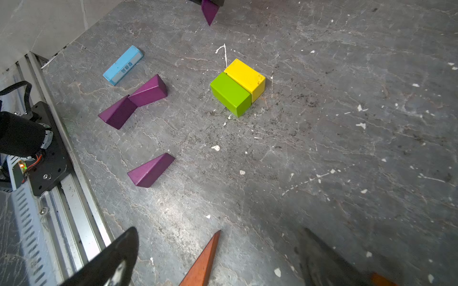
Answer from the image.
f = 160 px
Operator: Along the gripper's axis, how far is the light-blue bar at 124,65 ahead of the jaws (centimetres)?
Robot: About 28.8 centimetres
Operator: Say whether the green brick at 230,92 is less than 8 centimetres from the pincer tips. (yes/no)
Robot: No
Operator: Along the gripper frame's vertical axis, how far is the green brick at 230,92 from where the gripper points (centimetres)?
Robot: 4.5 centimetres up
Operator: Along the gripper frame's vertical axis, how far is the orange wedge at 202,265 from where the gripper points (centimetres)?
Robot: 9.7 centimetres down
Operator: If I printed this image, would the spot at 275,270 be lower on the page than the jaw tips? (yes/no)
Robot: Yes
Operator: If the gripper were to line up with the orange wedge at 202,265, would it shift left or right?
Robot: Left
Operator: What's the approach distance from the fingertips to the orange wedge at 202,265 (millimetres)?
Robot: About 36 millimetres
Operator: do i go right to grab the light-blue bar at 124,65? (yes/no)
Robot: No
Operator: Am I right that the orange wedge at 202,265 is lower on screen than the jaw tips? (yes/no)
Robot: Yes
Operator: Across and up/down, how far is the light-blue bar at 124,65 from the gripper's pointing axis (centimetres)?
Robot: 19.7 centimetres left, 7.4 centimetres up
